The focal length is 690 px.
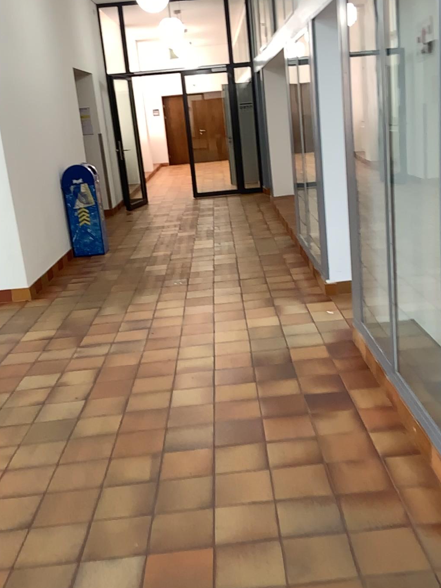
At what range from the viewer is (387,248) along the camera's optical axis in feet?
14.3

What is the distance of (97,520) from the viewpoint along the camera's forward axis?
2827 mm

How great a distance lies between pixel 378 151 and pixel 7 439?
2626mm

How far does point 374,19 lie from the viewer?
150 inches

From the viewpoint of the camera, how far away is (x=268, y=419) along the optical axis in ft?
11.7

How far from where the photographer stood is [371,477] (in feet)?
9.57

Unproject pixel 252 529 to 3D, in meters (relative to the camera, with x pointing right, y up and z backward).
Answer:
(0.12, -0.90, -2.66)

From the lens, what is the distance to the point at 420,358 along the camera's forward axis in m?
3.68

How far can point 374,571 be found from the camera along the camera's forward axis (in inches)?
92.4

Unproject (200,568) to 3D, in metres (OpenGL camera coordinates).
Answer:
(-0.07, -0.97, -2.47)

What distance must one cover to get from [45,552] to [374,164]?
2.74 meters

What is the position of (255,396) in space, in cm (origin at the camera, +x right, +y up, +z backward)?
(20, -57, -385)

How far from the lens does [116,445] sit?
11.3 ft

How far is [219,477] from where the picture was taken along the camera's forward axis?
120 inches
